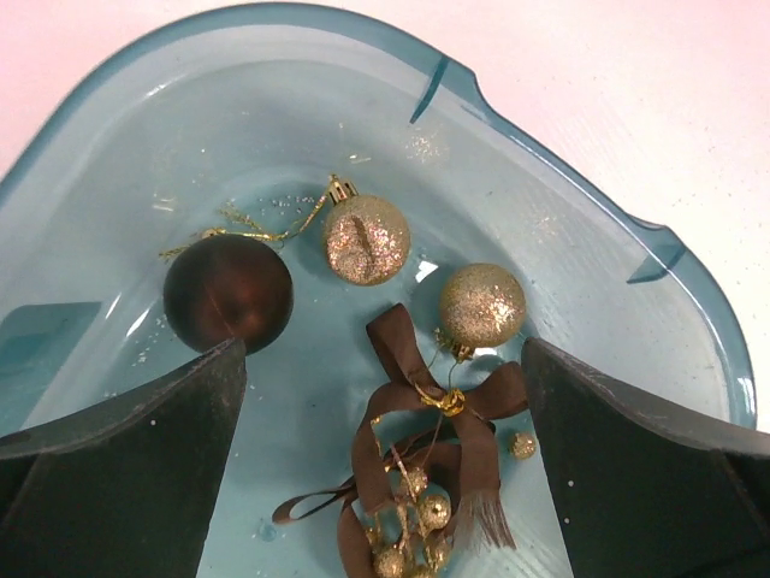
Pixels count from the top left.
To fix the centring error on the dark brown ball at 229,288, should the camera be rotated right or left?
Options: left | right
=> left
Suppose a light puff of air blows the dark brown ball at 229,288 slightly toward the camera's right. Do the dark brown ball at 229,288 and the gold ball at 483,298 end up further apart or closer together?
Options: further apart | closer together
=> closer together
